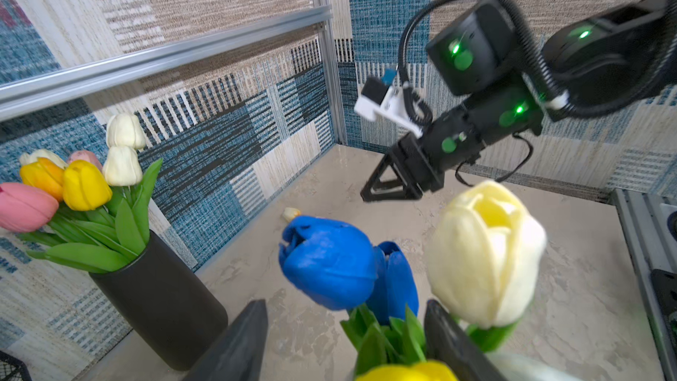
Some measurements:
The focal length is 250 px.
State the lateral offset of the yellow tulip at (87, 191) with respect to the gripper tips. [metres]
left 0.243 metres

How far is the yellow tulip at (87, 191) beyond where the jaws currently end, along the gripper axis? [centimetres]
14.9 centimetres

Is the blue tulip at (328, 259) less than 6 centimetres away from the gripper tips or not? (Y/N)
Y

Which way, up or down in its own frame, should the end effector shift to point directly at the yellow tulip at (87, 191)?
down

